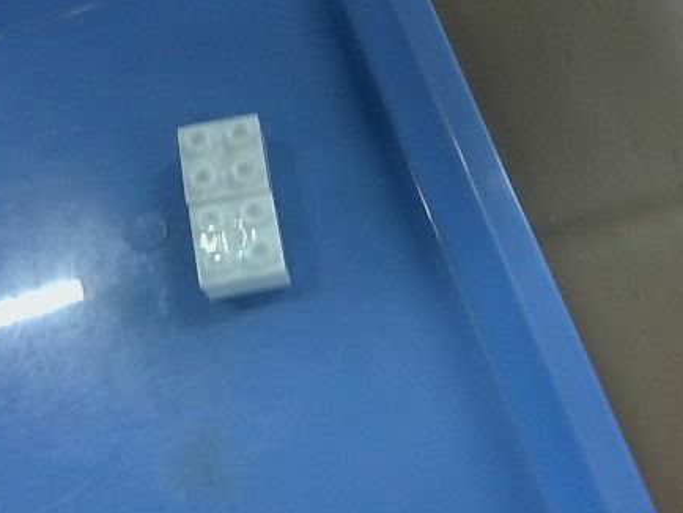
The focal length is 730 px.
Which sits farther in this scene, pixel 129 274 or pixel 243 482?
pixel 129 274

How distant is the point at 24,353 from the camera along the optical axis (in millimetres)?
278

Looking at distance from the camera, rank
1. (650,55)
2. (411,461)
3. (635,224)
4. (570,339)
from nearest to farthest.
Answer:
(570,339)
(411,461)
(635,224)
(650,55)

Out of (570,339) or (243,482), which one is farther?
(243,482)

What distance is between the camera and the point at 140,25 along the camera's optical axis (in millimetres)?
322

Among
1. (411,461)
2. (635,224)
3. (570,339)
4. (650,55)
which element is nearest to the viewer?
(570,339)

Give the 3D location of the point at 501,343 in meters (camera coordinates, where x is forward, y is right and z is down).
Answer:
(0.258, 0.056, 0.031)

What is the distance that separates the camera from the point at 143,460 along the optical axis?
264mm

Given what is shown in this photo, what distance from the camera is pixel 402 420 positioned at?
0.868ft

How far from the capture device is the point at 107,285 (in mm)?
285

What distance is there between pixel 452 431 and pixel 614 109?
0.146 meters

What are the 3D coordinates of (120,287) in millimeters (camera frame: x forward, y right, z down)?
(285, -87, 12)

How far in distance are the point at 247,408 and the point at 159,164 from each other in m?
0.108

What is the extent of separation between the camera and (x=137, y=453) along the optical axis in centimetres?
26.5

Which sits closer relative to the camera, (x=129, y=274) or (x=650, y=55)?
(x=129, y=274)

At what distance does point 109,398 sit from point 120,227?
0.069 meters

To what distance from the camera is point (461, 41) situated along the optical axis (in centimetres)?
31.3

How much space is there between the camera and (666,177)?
0.954ft

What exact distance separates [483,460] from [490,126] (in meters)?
0.132

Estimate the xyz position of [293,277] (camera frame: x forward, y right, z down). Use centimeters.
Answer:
(28.3, -1.9, 0.8)

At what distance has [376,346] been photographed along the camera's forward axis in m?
0.273

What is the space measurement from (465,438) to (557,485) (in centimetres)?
3.4

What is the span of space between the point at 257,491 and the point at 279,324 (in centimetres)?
6.1
